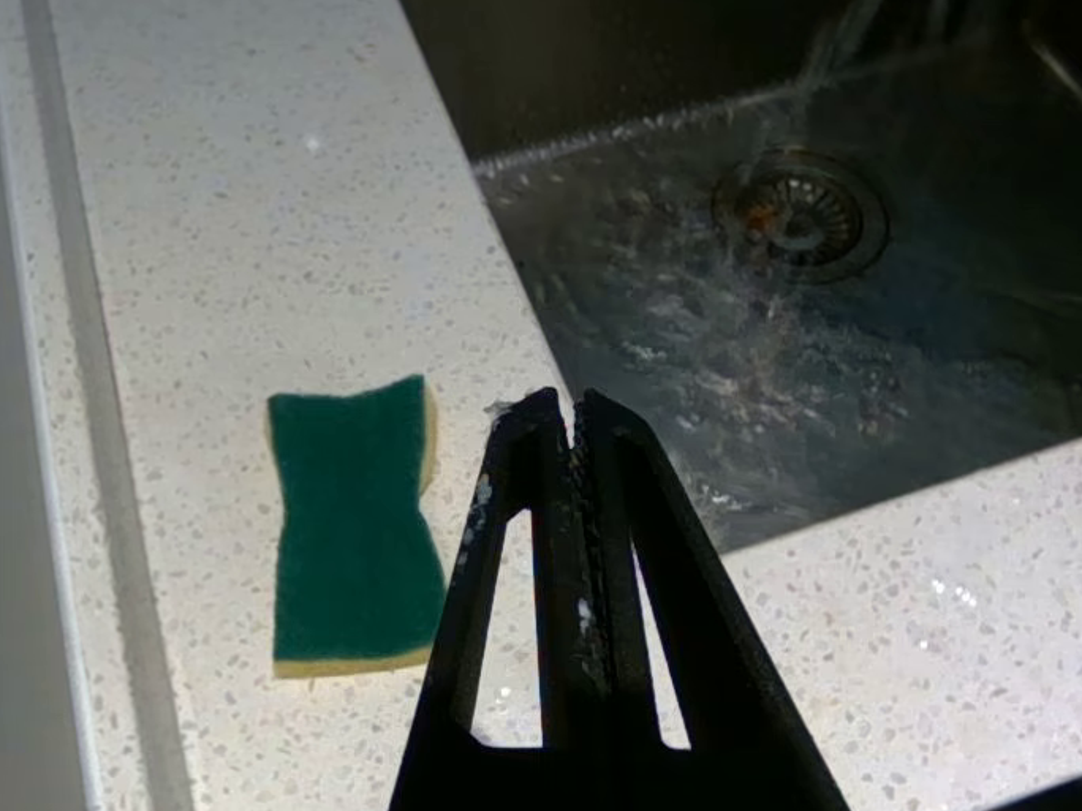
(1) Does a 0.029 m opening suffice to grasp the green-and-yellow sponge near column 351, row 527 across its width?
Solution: No.
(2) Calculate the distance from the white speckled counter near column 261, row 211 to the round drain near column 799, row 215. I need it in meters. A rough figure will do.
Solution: 0.43 m.
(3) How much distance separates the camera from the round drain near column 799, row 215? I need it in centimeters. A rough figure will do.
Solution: 70 cm.
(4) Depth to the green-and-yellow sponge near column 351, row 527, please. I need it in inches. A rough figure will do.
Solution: 13 in.
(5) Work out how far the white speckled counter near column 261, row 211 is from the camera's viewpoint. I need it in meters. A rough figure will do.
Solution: 0.41 m.
